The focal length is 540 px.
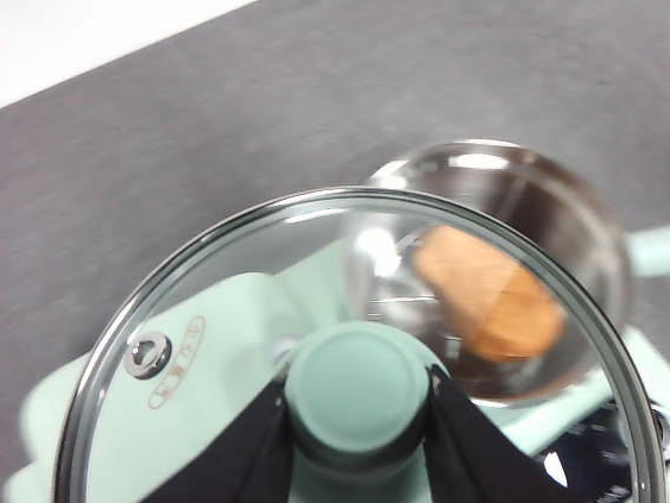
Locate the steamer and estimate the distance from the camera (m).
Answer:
(528, 245), 0.173 m

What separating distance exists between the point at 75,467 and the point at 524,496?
12.2 cm

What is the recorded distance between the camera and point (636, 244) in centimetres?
31.3

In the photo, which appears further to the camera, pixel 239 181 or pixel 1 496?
pixel 239 181

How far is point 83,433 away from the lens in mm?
150

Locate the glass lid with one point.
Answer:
(208, 365)

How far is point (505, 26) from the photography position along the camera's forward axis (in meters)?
0.558

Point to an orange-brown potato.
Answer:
[491, 296]

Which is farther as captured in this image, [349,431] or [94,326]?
[94,326]

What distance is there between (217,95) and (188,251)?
383mm

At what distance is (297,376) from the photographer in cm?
10.7

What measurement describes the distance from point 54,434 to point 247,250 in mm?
202

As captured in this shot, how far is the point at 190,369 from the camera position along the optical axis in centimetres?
16.5

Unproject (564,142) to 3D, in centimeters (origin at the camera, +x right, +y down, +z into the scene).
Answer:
(21.1, -10.1, 49.1)

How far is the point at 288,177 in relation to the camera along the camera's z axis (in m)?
0.479

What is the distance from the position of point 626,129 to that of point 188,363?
1.575 feet

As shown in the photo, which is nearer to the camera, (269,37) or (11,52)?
(11,52)

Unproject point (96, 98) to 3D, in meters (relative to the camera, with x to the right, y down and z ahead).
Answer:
(-0.225, -0.145, 0.526)

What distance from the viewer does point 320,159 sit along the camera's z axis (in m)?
0.487

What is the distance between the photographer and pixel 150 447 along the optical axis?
0.508 ft
